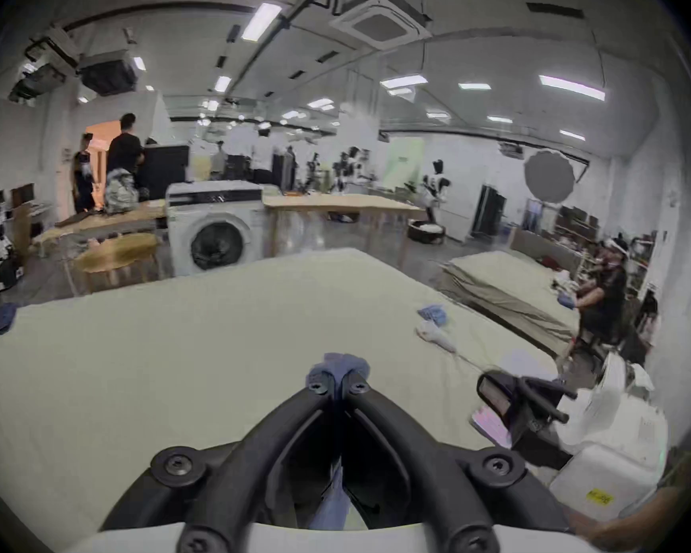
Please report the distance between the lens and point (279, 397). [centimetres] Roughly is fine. approx. 40 centimetres
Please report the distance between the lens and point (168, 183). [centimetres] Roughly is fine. approx. 209 centimetres
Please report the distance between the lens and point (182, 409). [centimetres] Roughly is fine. approx. 31 centimetres
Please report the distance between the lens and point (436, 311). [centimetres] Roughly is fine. approx. 73 centimetres
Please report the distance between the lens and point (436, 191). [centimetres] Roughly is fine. approx. 356 centimetres
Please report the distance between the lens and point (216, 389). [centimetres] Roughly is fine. approx. 37 centimetres
